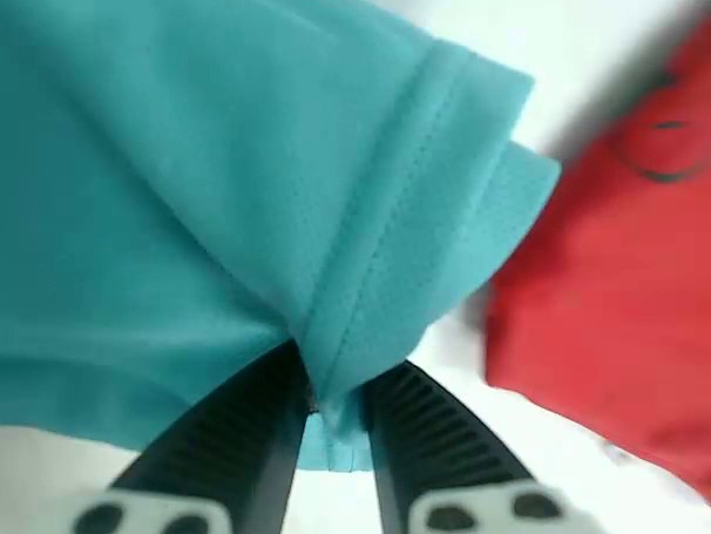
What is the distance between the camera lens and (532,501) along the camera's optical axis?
7.4 centimetres

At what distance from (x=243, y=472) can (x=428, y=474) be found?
0.03m

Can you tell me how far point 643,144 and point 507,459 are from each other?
0.327 ft

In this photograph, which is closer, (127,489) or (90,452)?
(127,489)

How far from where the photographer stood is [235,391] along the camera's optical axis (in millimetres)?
107

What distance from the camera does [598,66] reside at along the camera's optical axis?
0.493 feet

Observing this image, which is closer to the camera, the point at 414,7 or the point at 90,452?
the point at 414,7

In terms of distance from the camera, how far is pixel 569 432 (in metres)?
0.21

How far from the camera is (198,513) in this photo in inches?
2.86

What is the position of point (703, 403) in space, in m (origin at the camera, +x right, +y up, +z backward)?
(0.118, -0.046, -0.176)

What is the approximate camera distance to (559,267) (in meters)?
0.15

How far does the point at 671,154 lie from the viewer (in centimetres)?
14.0

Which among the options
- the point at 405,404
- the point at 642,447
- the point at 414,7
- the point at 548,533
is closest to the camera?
the point at 548,533

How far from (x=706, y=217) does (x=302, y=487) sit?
0.18 metres

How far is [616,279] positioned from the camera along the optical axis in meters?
0.15

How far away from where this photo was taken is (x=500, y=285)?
0.16 m

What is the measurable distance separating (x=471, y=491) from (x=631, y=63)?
131 millimetres

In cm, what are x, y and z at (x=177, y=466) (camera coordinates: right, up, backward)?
(-2.8, -3.2, -8.5)

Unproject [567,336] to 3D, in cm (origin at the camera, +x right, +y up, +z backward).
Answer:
(6.6, -2.2, -16.3)

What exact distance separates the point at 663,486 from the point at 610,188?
0.14 m

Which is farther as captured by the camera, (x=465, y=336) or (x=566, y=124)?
(x=465, y=336)

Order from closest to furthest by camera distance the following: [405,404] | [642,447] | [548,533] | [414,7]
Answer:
1. [548,533]
2. [405,404]
3. [414,7]
4. [642,447]

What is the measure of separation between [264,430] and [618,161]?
0.385 feet
